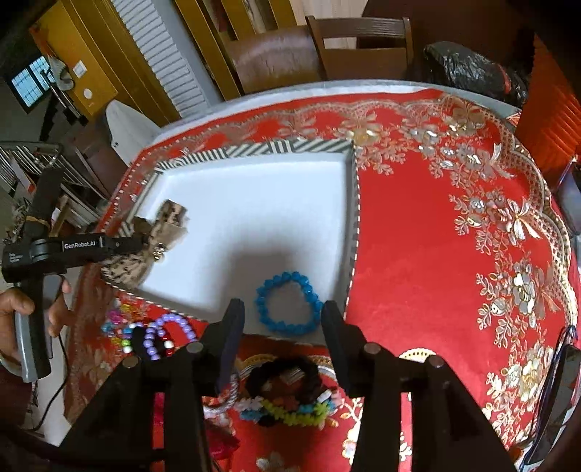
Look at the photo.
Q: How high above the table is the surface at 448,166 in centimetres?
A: ~0.0 centimetres.
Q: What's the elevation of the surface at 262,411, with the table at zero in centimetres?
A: ~1.5 centimetres.
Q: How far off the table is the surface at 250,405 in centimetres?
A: ~1.7 centimetres.
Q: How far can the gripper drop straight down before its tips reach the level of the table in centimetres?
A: ~7.4 centimetres.
